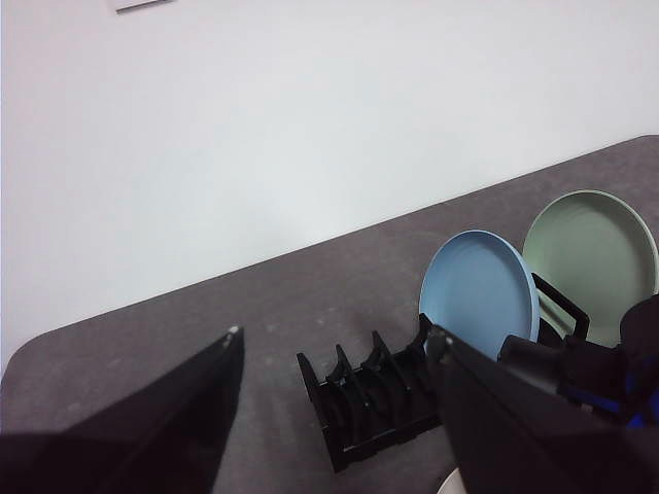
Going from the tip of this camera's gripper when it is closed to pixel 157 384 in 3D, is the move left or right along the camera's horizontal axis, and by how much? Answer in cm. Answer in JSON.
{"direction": "left", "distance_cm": 3.7}

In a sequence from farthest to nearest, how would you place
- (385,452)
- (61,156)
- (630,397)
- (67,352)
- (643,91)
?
(643,91), (67,352), (61,156), (385,452), (630,397)

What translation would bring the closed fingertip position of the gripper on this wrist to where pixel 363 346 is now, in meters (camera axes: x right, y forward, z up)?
(0.039, 0.554, -0.118)

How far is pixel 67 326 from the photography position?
0.86 m

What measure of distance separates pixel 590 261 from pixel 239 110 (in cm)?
56.3

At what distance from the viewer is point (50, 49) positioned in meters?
0.64

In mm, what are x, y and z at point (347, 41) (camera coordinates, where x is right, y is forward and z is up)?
(16, 760, 335)

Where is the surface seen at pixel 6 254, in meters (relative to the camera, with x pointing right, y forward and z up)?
(-0.539, 0.764, -0.011)

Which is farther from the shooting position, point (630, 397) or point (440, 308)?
point (440, 308)

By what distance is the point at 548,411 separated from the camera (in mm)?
85

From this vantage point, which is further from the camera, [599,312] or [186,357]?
[186,357]

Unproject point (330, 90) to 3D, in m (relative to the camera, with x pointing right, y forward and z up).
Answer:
(-0.013, 0.792, 0.267)

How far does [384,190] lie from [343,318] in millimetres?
310

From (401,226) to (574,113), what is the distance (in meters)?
0.44

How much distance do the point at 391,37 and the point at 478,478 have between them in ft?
2.59

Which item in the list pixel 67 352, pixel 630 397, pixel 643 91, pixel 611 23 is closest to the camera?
pixel 630 397

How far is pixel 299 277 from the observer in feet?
2.81

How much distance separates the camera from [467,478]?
0.10m

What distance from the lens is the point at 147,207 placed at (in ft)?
2.61

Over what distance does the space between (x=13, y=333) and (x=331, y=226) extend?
60.4 cm

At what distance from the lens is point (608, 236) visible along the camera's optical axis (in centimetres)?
57.9

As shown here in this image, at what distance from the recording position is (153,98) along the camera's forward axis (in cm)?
71.1

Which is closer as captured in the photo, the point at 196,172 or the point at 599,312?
the point at 599,312

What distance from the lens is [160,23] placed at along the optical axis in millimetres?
662

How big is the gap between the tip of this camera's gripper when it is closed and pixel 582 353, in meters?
0.23

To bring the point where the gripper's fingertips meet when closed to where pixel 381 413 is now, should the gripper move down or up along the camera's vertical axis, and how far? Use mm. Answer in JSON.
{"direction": "down", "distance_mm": 173}

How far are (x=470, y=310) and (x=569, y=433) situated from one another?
53.7cm
